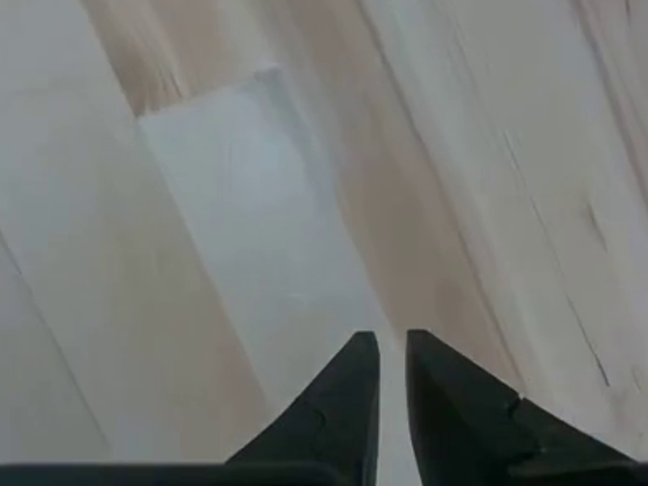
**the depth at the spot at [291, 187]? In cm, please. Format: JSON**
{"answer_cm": 16.2}

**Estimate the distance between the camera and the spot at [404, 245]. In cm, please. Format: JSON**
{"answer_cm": 17.0}

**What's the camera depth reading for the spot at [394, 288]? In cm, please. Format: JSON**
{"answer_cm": 16.8}

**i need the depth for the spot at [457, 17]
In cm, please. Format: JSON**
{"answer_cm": 18.0}

